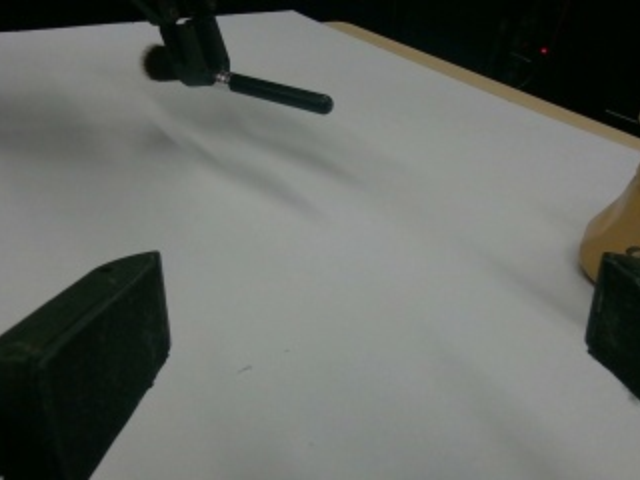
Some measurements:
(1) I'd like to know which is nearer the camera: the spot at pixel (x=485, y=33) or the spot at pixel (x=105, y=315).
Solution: the spot at pixel (x=105, y=315)
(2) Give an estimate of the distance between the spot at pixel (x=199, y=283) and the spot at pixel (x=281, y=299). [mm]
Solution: about 42 mm
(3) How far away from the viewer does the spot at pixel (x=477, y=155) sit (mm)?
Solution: about 343 mm
